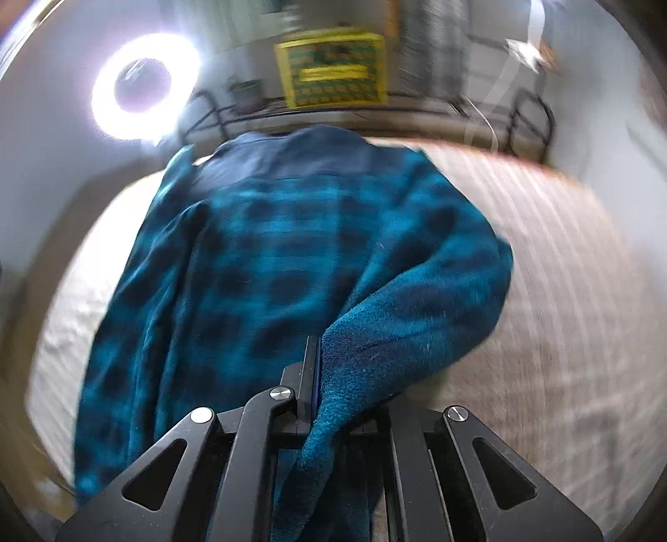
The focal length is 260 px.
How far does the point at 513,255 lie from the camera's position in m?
0.24

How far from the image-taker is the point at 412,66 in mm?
497

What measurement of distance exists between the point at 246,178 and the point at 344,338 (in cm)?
32.9

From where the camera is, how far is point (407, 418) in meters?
0.07

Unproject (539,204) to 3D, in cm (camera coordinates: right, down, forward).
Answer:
(34.5, -11.9, 29.7)

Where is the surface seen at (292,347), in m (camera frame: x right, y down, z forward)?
(-0.029, 0.057, 0.202)

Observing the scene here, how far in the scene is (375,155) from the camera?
1.136 ft

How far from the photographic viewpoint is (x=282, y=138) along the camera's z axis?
398mm

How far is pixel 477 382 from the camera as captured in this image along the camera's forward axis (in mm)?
177

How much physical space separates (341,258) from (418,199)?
113 millimetres

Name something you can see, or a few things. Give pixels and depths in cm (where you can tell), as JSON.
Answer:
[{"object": "garment", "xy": [267, 258], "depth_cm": 25.5}, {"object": "metal rack", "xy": [529, 121]}, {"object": "yellow-green box", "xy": [333, 71], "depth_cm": 62.9}, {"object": "bed cover", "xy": [562, 292]}, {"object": "ring light", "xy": [144, 85]}]

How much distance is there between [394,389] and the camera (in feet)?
0.28

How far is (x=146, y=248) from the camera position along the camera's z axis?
263 millimetres

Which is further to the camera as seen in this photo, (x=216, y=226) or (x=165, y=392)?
(x=216, y=226)

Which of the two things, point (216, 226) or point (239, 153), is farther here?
point (239, 153)

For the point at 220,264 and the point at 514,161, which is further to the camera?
the point at 514,161

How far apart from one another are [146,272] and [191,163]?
0.21 m

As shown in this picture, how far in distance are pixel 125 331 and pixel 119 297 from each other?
4.2 centimetres
